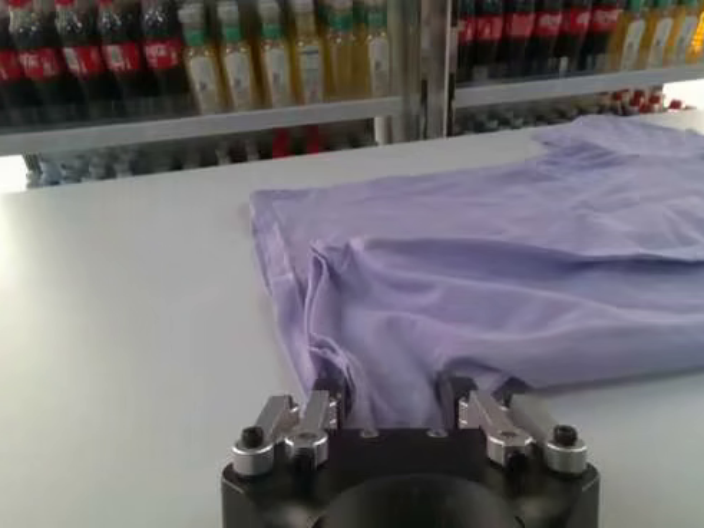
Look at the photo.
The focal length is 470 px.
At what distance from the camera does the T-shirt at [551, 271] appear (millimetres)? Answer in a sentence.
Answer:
Relative to the camera, the T-shirt at [551, 271] sits at a depth of 310 mm.
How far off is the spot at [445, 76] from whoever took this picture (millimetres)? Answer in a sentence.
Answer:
The camera is separated from the spot at [445, 76] by 919 mm.
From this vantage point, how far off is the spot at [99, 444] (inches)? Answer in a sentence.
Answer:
Seen from the camera, the spot at [99, 444] lies at a depth of 8.8 in.
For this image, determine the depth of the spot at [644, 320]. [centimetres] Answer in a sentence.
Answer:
From the viewpoint of this photo, the spot at [644, 320] is 25.3 cm away.
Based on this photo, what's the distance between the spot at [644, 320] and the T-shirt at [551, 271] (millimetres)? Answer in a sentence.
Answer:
The segment joining the spot at [644, 320] and the T-shirt at [551, 271] has a length of 68 mm.
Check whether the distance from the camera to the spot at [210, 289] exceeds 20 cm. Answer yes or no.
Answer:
Yes
